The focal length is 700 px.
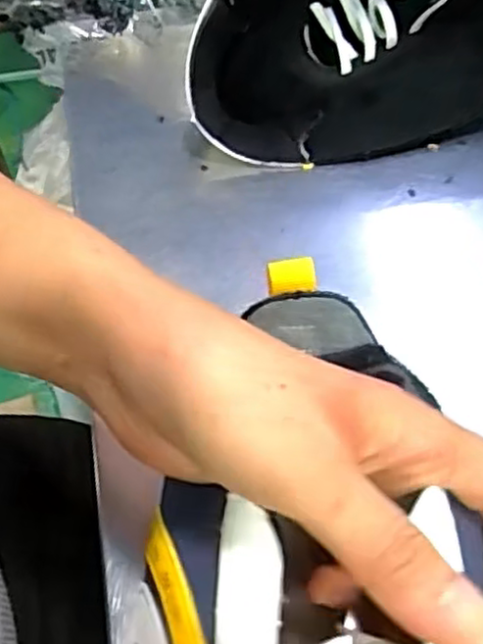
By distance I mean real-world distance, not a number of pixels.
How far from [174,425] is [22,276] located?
0.230 ft

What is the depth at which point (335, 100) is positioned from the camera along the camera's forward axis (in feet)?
1.415

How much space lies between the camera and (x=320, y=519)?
0.184 m

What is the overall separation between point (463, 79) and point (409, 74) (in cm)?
3.4

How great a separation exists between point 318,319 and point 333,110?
22.1cm

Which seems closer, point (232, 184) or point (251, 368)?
point (251, 368)

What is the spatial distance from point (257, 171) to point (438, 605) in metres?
0.291

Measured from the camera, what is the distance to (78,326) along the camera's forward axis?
21.2 cm

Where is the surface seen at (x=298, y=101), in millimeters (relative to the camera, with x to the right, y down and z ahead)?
(35, -137, 432)

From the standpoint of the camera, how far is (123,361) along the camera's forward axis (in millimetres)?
203

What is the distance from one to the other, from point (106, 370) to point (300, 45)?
298 mm

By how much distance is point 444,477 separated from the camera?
8.28 inches

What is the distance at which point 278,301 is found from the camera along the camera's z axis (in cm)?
24.8

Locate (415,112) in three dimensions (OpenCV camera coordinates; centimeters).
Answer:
(10.5, -12.8, 42.9)

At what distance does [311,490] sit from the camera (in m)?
0.183

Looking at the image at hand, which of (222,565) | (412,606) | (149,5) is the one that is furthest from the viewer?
(149,5)

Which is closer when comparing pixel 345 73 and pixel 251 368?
pixel 251 368

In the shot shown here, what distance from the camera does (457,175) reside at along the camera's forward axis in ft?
1.360

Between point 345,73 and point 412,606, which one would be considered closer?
point 412,606

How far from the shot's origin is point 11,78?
0.585 meters

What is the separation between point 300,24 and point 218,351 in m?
0.298

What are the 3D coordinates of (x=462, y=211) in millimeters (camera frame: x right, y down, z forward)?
(122, -62, 394)

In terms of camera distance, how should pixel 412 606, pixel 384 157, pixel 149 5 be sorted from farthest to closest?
1. pixel 149 5
2. pixel 384 157
3. pixel 412 606
